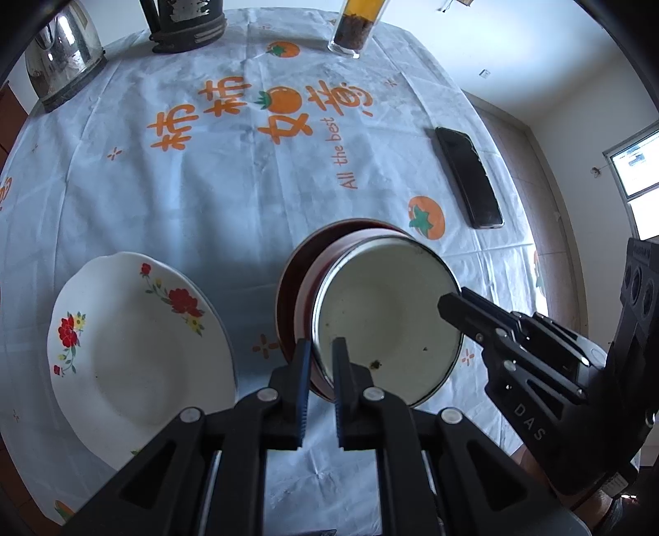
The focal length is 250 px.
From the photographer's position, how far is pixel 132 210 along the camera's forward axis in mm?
186

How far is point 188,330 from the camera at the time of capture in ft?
0.52

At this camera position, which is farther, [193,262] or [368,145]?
[368,145]

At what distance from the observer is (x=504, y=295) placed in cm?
27.6

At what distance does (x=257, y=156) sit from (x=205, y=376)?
206mm

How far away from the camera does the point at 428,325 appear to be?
0.16 metres

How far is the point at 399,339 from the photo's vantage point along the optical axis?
0.564ft

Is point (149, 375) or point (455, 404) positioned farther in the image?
point (455, 404)

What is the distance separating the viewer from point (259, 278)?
206 millimetres

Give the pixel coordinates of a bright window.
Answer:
[636,164]

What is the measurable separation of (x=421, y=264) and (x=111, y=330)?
245 millimetres

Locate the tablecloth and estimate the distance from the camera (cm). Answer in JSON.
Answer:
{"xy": [185, 198], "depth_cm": 20.1}

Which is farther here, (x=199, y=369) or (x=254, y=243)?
(x=254, y=243)

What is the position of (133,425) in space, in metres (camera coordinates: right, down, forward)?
(-0.158, 0.120, 0.140)

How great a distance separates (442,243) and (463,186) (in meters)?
0.10

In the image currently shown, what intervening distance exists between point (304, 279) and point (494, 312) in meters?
0.12

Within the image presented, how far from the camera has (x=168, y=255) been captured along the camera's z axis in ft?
0.62

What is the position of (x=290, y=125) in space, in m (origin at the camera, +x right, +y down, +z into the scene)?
(-0.036, -0.173, 0.239)

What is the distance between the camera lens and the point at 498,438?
241 millimetres
